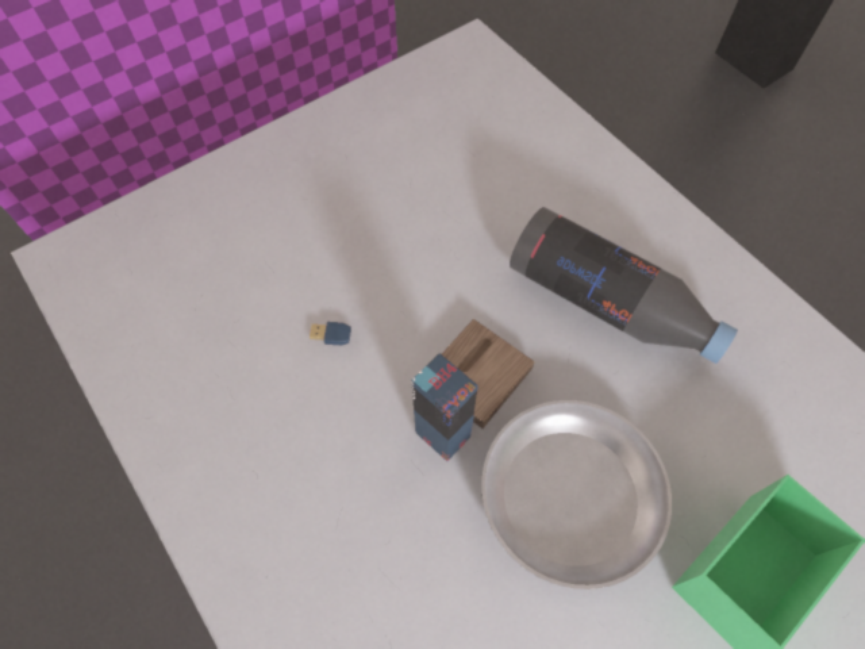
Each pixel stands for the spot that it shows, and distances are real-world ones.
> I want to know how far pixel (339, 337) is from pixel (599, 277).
0.204 m
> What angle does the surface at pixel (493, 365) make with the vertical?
90 degrees
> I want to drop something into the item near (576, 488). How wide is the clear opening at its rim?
0.123 m
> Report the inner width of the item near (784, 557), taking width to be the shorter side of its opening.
0.051 m
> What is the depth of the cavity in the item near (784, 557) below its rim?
0.055 m
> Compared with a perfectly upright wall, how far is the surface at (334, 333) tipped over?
89 degrees
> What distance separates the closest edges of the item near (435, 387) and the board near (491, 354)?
0.009 m
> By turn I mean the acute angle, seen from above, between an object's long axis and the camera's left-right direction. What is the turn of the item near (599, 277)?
35 degrees
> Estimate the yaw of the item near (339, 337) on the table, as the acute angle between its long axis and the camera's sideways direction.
6 degrees
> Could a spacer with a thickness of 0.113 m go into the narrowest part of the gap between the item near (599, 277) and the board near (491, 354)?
no
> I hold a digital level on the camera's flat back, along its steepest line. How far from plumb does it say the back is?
62 degrees
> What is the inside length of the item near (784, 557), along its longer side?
0.086 m
